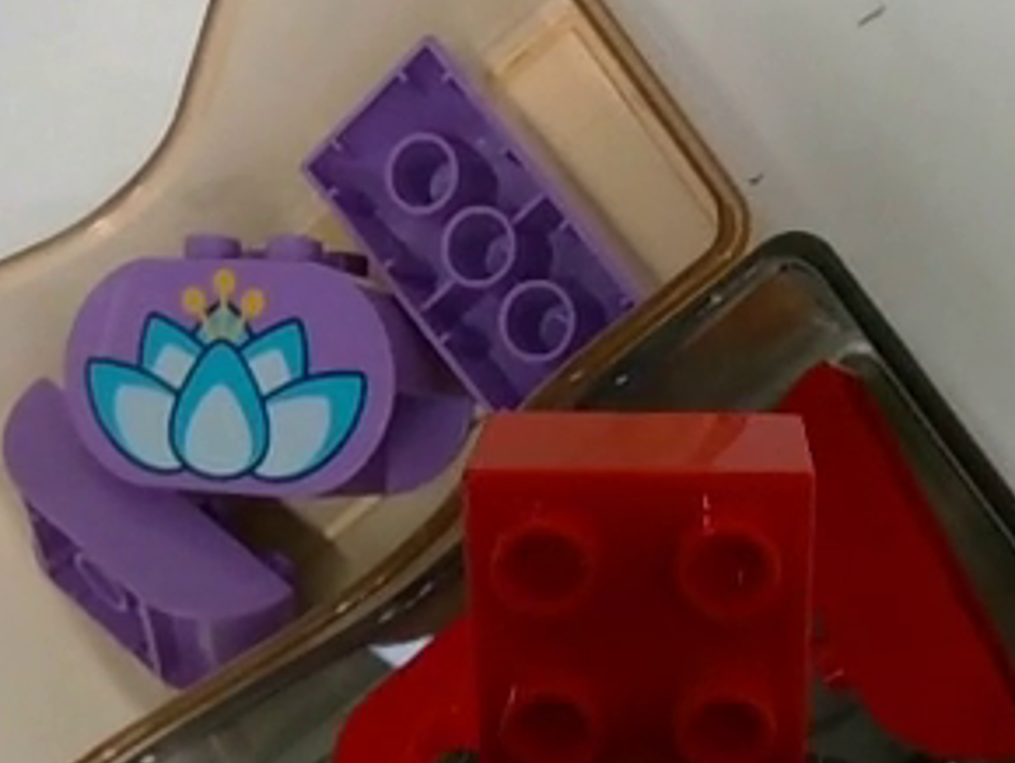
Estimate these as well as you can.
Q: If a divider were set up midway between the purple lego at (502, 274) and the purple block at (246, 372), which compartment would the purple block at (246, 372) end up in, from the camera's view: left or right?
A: left
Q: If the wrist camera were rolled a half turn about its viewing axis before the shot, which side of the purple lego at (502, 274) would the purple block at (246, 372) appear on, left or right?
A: right
